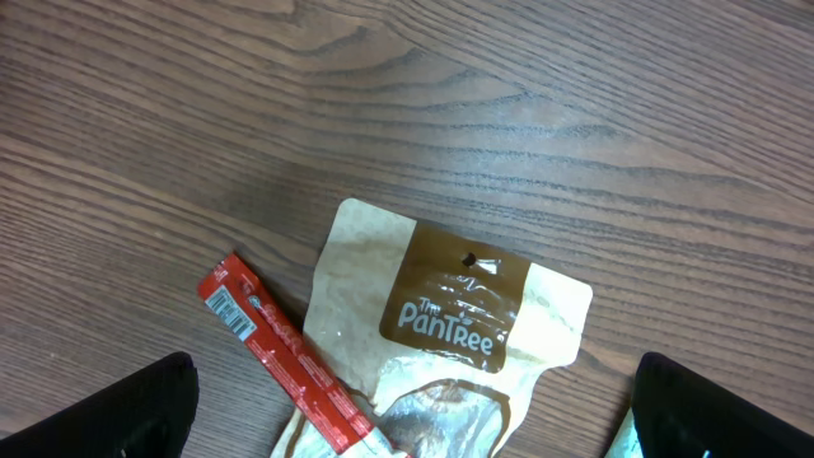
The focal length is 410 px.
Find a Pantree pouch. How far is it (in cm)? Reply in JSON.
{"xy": [441, 319], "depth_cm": 22.0}
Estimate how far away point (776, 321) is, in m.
0.25
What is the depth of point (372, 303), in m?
0.22
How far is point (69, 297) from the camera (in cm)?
23.8
